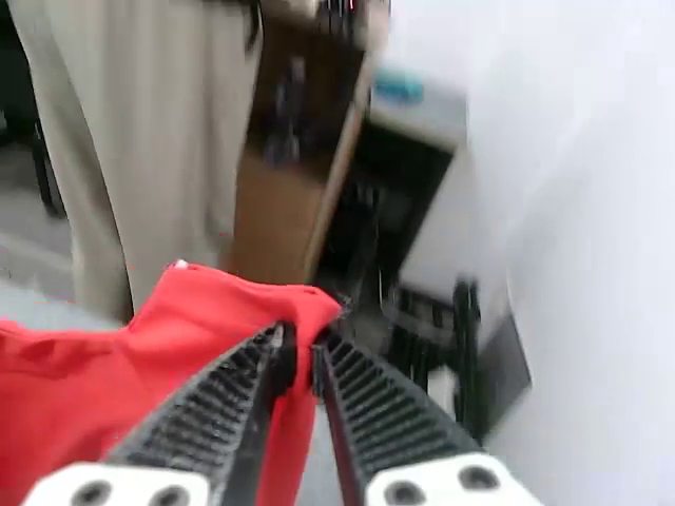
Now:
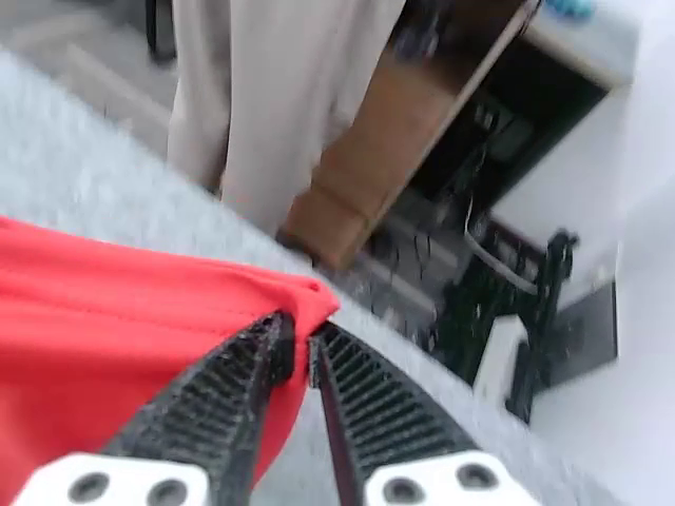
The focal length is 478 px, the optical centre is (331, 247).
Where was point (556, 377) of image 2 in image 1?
[492, 417]
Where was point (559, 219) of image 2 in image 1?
[456, 269]
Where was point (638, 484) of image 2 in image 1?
[577, 486]
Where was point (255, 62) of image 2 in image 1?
[136, 199]
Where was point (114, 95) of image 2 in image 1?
[15, 256]
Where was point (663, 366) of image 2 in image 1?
[564, 372]
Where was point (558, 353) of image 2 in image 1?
[488, 390]
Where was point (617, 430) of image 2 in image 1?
[548, 443]
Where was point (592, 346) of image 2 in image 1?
[510, 374]
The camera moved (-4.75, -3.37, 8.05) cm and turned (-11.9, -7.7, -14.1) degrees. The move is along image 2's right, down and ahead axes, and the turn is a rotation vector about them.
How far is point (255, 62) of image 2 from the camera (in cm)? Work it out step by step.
Match in image 1: (136, 199)
Lens distortion: small
Without the rotation = (136, 199) rotated by (11.9, 7.7, 14.1) degrees = (229, 61)
Disparity in x = 229 − 255 = -26 px
Pixels from centre = 229 − 331 = -102 px
Depth = (focal length × move right − pixels from centre × move ahead) ÷ disparity = (478 × (-4.75) − (-102) × 8.05) ÷ (-26) = (-2270.5 − (-821.1)) ÷ (-26) = -1449.4 ÷ (-26) = 55.7 cm
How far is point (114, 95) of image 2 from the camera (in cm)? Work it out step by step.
Match in image 1: (15, 256)
Lens distortion: small
Without the rotation = (15, 256) rotated by (11.9, 7.7, 14.1) degrees = (110, 92)
Disparity in x = 110 − 114 = -4 px, too small to triangulate
Depth ≈ 134.3 cm
